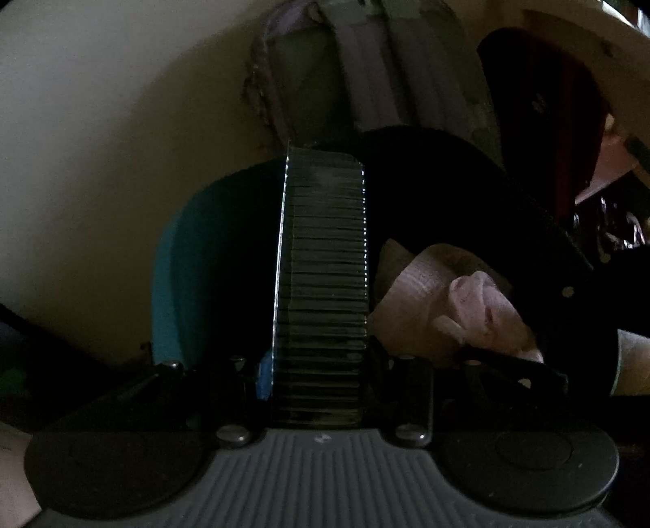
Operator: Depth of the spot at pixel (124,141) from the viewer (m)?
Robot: 0.335 m or so.
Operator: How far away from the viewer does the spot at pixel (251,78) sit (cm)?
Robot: Close to 27.7 cm.
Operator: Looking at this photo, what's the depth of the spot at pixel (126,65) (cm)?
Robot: Approximately 25.5 cm.
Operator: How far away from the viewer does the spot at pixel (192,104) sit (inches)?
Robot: Somewhere near 13.4 in.
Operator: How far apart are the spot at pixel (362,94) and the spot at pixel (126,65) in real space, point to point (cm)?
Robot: About 30.2 cm.
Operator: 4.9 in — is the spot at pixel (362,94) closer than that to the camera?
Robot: no
